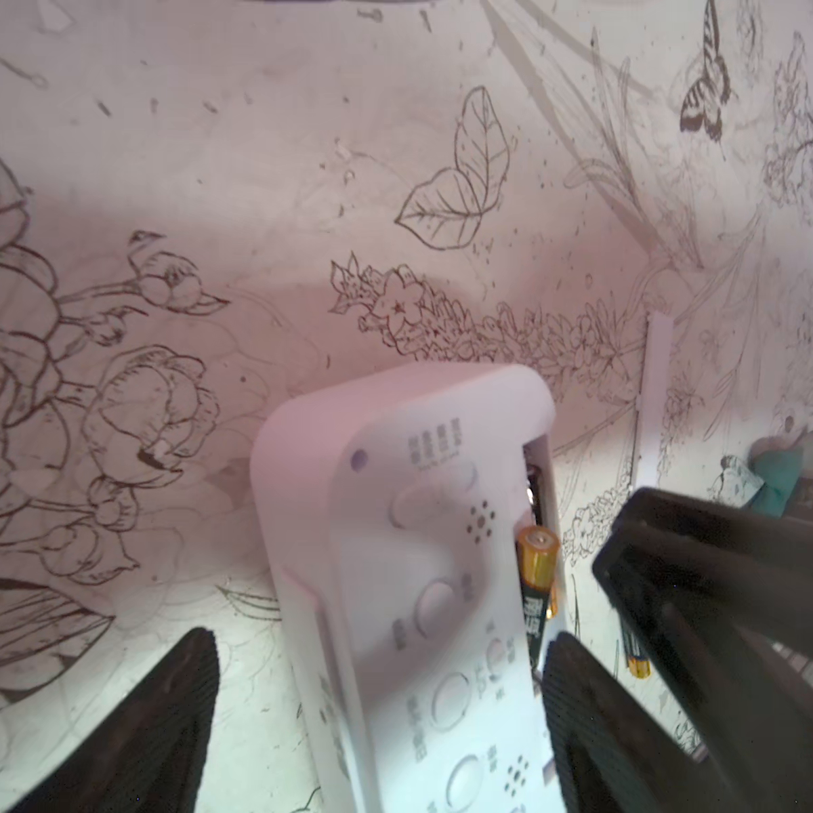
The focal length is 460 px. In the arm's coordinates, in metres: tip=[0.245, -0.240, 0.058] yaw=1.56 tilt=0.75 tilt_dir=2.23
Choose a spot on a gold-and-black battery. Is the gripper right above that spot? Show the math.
Gold-and-black battery: pixel (538, 562)
Spot straight below the gripper: (380, 655)
Gap right in the image ~ 0.048 m
Gap up in the image ~ 0.010 m
Image right, in the arm's axes = (cos(yaw), sin(yaw)) = (cos(1.56), sin(1.56)) = (0.011, 1.000)
Image up, in the arm's axes = (-sin(yaw), cos(yaw)) = (-1.000, 0.011)
Move = gap right * image right + gap up * image up = 0.048 * (0.011, 1.000) + 0.010 * (-1.000, 0.011) = (-0.009, 0.048) m
Goal = tip + move = (0.245, -0.240) + (-0.009, 0.048) = (0.236, -0.192) m
Distance to move = sqrt((-0.009)**2 + 0.048**2) = 0.049 m
Lined up (within 0.02 m)? 0.049 >= 0.02, so no
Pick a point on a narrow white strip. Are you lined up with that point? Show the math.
Narrow white strip: pixel (656, 359)
Spot straight below the gripper: (380, 655)
Gap right in the image ~ 0.214 m
Gap up in the image ~ 0.066 m
Image right, in the arm's axes = (cos(yaw), sin(yaw)) = (cos(1.56), sin(1.56)) = (0.011, 1.000)
Image up, in the arm's axes = (-sin(yaw), cos(yaw)) = (-1.000, 0.011)
Move = gap right * image right + gap up * image up = 0.214 * (0.011, 1.000) + 0.066 * (-1.000, 0.011) = (-0.064, 0.215) m
Goal = tip + move = (0.245, -0.240) + (-0.064, 0.215) = (0.181, -0.025) m
Distance to move = sqrt((-0.064)**2 + 0.215**2) = 0.224 m
Lined up (within 0.02 m)? 0.224 >= 0.02, so no
